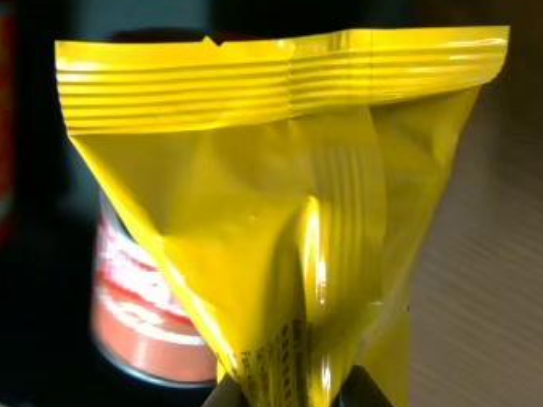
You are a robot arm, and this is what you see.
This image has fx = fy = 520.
Comparing the point at 144,126 with the point at 89,238, the nearer to the camera is the point at 144,126.
Relative to the camera, the point at 134,129 sits at a depth of 0.080 metres.
Out of the point at 168,263 and the point at 34,242, the one further from the camera is the point at 34,242.
distance from the point at 34,242 to the point at 89,238 is roughly 0.028 metres
The distance from the camera to the point at 260,205 is 0.081 metres.
The real-world distance between the point at 168,263 and the point at 144,126 is approximately 0.021 metres.
